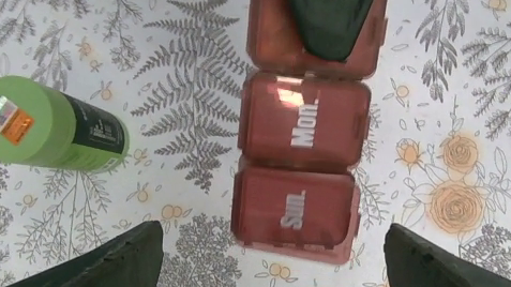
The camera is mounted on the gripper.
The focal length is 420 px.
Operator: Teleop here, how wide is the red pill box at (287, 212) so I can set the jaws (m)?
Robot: approximately 0.027m
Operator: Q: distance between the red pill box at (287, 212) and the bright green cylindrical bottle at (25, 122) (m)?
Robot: approximately 0.180m
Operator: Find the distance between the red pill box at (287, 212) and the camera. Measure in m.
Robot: approximately 0.130m
